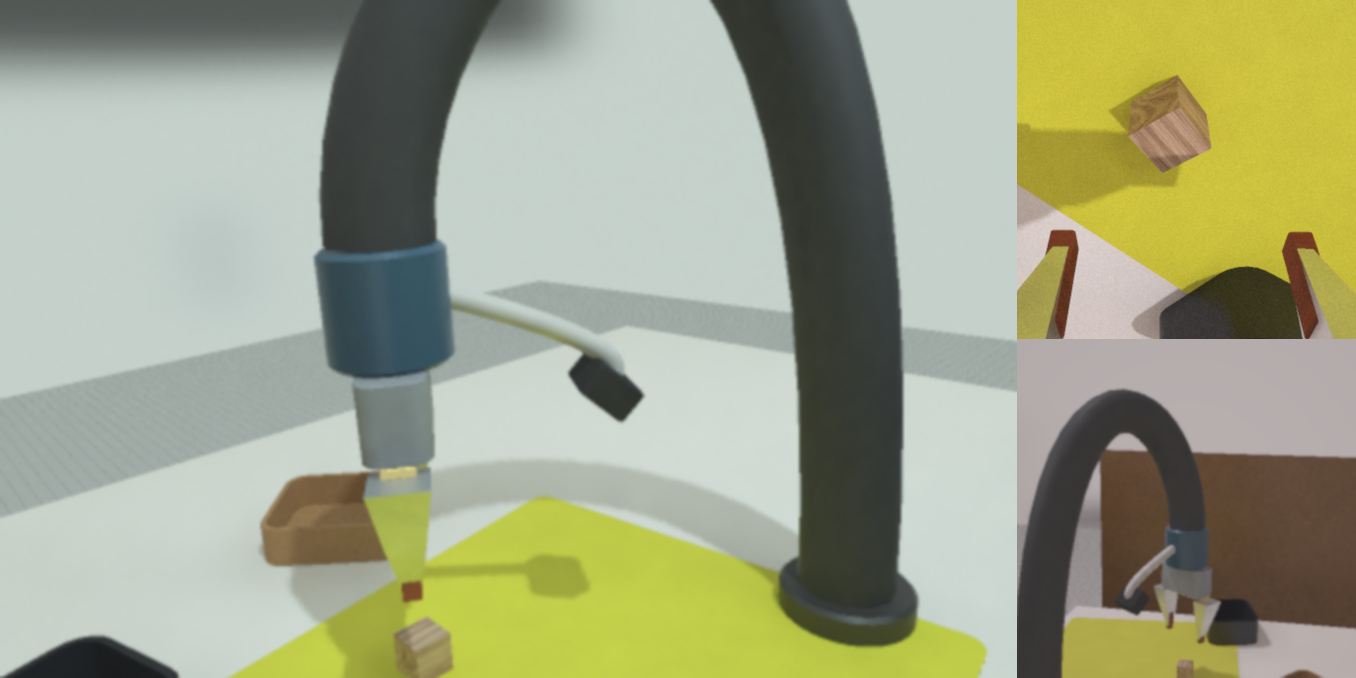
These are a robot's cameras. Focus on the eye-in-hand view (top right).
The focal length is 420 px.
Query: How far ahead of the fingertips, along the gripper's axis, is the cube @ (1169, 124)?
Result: Roughly 5.4cm ahead of the tips.
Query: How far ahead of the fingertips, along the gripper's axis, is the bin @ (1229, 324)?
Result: Roughly 4.0cm ahead of the tips.
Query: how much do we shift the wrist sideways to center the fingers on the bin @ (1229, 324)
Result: 3.8cm right.
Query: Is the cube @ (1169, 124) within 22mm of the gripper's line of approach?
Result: Yes.
